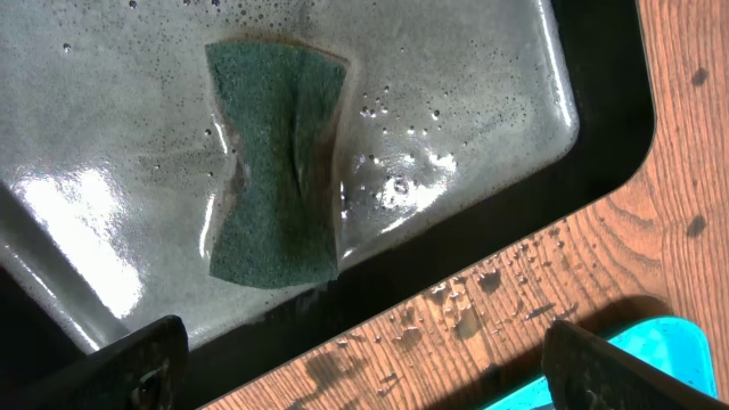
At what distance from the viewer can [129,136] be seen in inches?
5.73

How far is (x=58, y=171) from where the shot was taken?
0.144 metres

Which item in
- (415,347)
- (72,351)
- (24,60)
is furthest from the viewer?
(415,347)

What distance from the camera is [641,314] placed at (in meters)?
0.237

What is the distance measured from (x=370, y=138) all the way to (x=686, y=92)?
6.96 inches

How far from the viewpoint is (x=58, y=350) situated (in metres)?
0.156

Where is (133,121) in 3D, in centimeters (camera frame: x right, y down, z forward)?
(-9.1, -3.3, 14.4)

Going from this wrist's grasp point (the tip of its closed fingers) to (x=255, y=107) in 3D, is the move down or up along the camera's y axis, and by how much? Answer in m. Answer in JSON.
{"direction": "up", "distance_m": 0.067}

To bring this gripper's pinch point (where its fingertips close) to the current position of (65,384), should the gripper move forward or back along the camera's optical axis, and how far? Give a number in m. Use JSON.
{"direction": "back", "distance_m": 0.034}

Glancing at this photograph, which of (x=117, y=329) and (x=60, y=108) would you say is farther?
(x=117, y=329)

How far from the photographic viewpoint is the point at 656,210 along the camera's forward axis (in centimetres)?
21.6

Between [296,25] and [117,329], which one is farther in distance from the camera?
[117,329]

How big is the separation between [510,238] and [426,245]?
0.037 metres

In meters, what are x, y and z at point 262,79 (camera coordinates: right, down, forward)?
(-0.035, -0.042, 0.123)

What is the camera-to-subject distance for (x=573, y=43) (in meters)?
0.161

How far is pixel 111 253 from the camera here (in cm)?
15.7

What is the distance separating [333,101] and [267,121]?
0.026 metres

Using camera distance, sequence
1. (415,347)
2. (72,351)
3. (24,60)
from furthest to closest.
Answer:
(415,347)
(72,351)
(24,60)

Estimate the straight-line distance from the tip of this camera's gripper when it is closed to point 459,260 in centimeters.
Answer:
7.4

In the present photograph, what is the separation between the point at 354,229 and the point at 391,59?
7.7 centimetres

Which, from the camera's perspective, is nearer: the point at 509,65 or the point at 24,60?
the point at 24,60

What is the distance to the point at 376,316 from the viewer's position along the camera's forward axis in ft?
0.489

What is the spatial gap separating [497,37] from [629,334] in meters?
0.185

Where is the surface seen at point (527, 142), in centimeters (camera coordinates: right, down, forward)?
(7.8, -3.0, 17.9)

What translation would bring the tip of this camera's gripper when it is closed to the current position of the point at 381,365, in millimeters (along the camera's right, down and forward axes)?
(9, 56, 112)

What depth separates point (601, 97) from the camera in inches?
6.36

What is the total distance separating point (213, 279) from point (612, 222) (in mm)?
217
